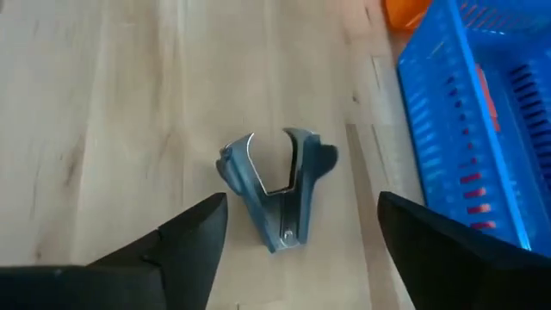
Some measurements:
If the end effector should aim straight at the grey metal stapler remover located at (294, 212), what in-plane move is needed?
4 millimeters left; 13 millimeters down

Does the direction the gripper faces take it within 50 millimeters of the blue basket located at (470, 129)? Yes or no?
no

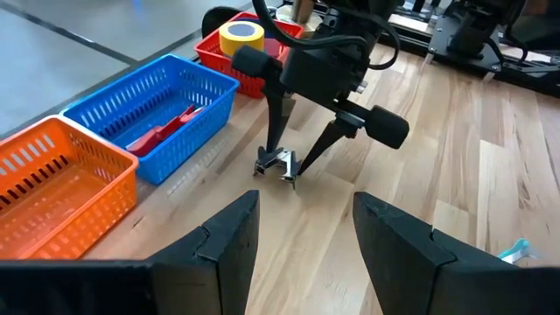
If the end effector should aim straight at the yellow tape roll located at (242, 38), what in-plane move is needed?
62 millimeters left; 80 millimeters up

